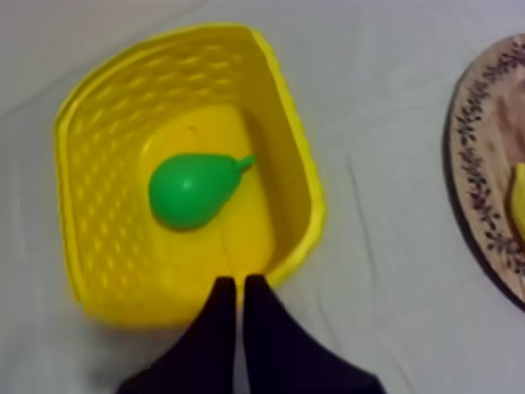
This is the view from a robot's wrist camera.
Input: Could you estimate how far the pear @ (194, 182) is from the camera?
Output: 34.2 centimeters.
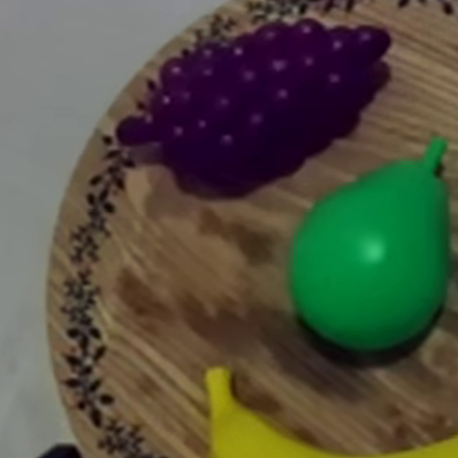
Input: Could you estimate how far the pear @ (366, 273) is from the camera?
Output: 25.5 centimeters.
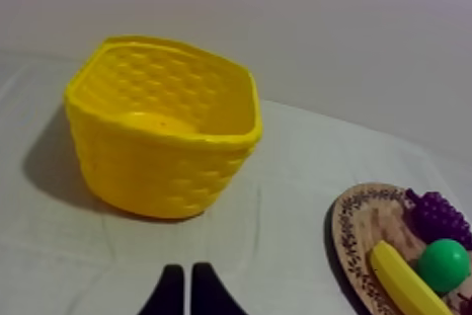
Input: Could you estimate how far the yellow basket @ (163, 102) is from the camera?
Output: 54.5 centimeters.
